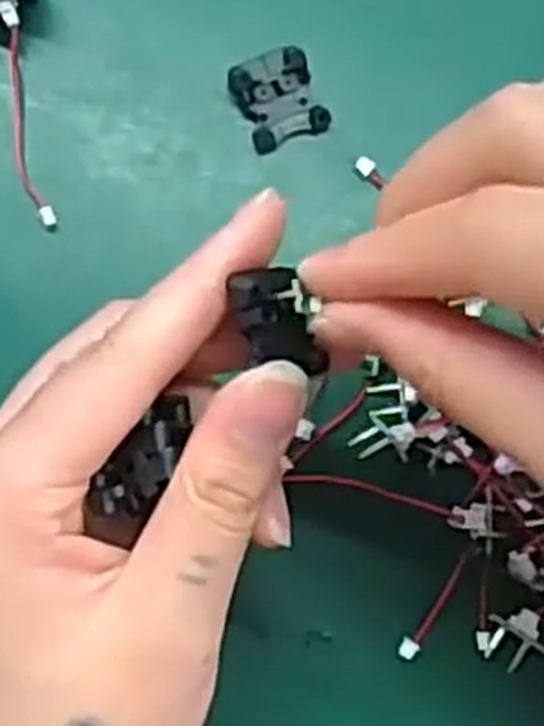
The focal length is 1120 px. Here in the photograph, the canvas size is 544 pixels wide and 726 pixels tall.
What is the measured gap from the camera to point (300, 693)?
0.916 feet

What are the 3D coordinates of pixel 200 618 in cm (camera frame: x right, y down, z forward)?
(-1.4, 5.1, 21.9)

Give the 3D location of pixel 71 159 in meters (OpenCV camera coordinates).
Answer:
(-0.053, -0.053, 0.295)

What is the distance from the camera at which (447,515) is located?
28.2 cm

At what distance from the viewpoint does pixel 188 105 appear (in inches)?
11.86

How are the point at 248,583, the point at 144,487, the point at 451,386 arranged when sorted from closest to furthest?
the point at 451,386 < the point at 144,487 < the point at 248,583

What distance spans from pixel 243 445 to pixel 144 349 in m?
0.027

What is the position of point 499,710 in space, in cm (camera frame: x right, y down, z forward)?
(5.8, 8.8, 28.2)

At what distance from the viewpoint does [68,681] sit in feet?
0.705

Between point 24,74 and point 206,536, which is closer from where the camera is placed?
point 206,536

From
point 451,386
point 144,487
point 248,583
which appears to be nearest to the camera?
point 451,386

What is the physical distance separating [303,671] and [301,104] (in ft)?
0.485

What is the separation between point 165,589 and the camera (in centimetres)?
21.6

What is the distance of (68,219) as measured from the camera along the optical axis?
0.292m

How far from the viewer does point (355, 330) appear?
211mm

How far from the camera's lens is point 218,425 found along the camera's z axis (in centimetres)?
21.8

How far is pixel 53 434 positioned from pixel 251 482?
0.039 m

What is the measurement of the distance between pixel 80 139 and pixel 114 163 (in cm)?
1.1

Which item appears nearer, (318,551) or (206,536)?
(206,536)

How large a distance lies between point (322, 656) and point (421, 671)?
1.00 inches

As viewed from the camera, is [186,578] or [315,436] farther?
[315,436]

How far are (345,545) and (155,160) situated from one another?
0.368 feet

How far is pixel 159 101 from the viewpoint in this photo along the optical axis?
0.301 m
